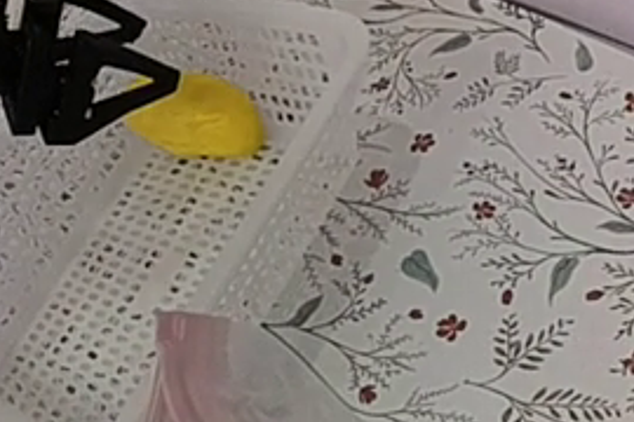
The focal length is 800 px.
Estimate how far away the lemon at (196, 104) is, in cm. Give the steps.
Physical size ~ 6.1 cm
Edges: (196, 71), (196, 155)
Size in the image = 155 - 71 = 84 px
Distance = focal length * physical size / size in the image = 800 * 6.1 / 84 = 58.1 cm
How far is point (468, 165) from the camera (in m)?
0.51
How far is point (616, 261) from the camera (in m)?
0.43
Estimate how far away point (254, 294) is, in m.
0.45
